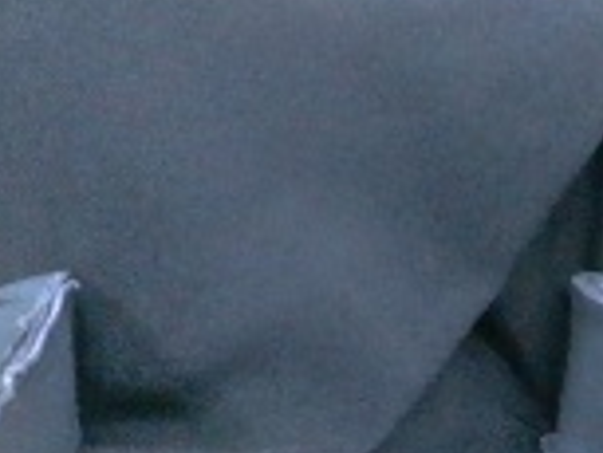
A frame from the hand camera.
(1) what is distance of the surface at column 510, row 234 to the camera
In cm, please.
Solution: 10.6 cm, roughly.
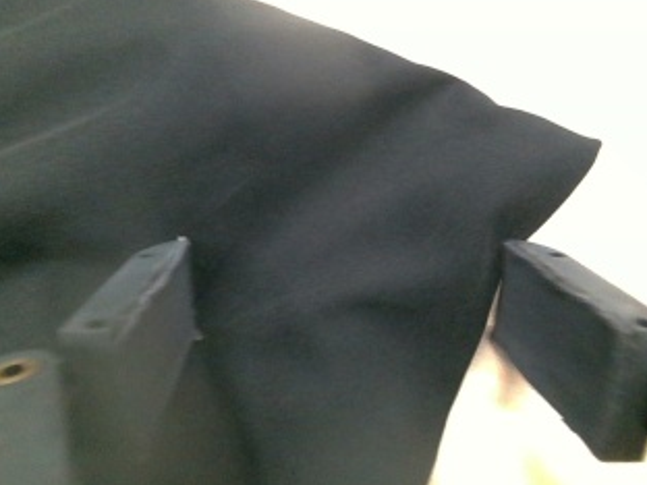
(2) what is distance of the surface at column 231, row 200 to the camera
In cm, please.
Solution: 13.0 cm, roughly.
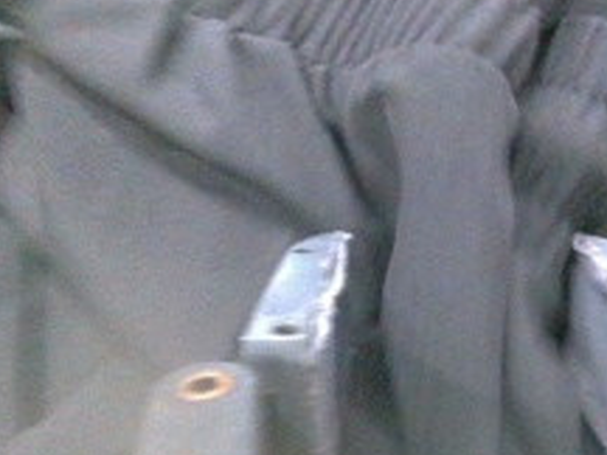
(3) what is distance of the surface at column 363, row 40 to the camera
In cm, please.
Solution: 13.1 cm, roughly.
